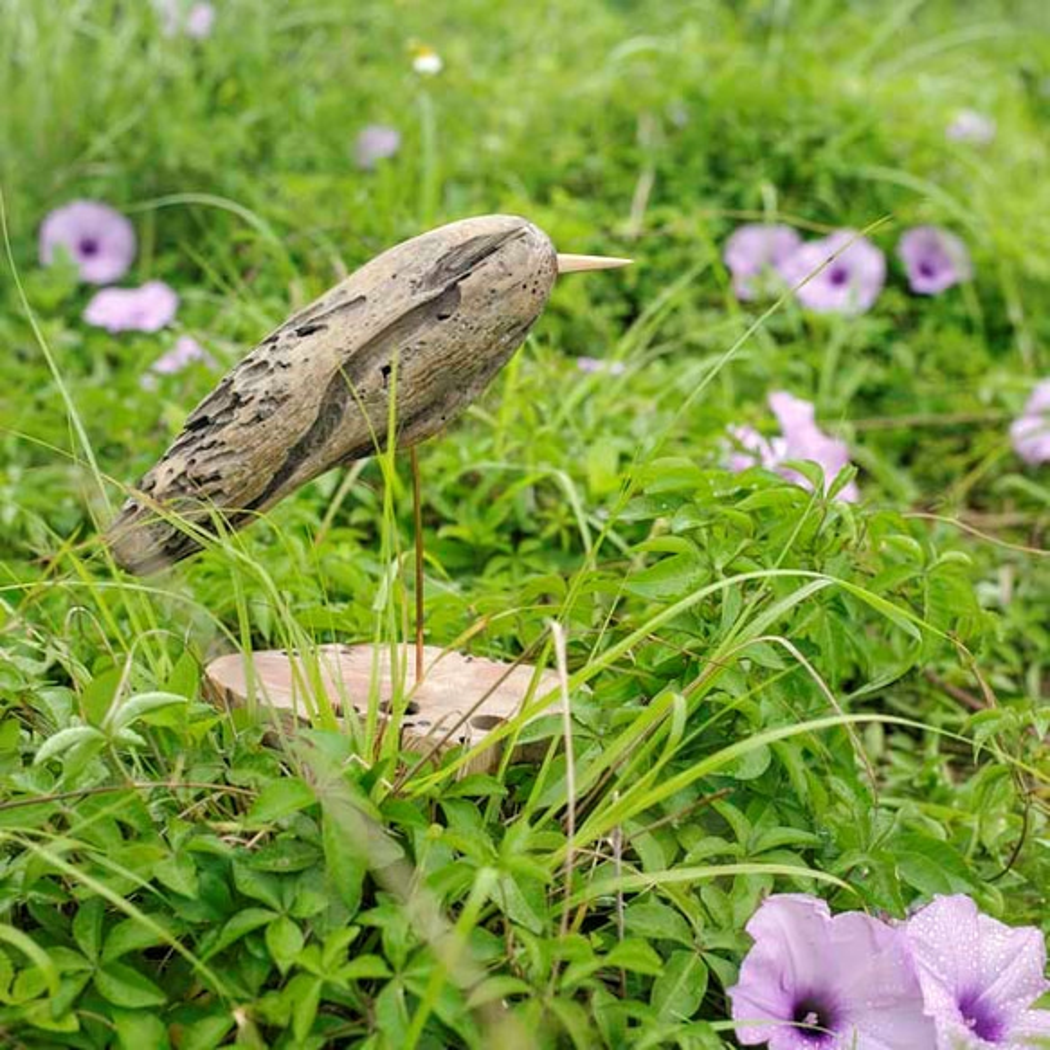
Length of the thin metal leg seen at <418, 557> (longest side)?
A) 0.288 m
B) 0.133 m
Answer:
B) 0.133 m
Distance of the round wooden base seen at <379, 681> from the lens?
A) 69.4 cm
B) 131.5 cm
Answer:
B) 131.5 cm
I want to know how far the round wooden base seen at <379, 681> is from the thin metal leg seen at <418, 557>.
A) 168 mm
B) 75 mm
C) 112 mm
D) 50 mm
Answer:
B) 75 mm
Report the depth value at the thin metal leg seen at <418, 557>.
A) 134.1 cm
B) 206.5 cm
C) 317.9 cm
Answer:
A) 134.1 cm
